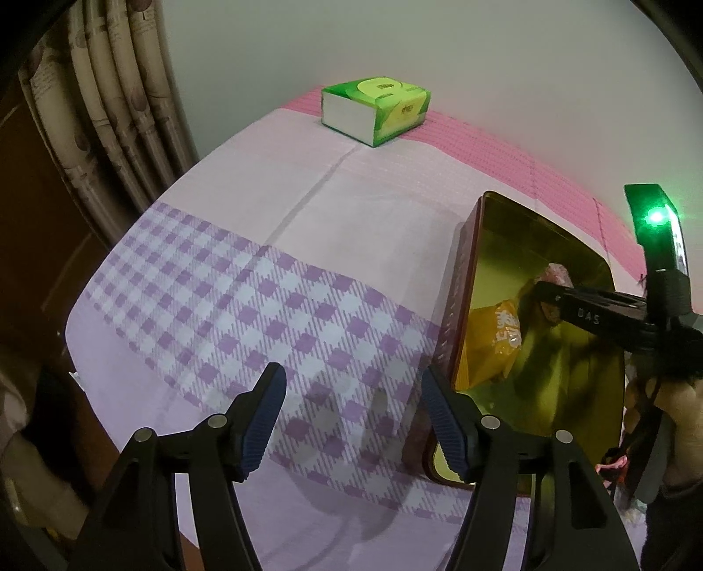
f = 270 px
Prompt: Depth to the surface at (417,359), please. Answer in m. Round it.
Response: It's 0.18 meters away.

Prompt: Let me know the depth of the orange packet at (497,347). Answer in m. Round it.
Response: I'd estimate 0.16 meters.

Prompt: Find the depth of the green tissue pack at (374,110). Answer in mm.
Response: It's roughly 260 millimeters from the lens.

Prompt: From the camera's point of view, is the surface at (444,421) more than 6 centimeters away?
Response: yep

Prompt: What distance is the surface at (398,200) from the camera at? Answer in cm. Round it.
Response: 25 centimeters from the camera.

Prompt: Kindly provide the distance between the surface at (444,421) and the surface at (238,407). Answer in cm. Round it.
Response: I get 7 centimeters.

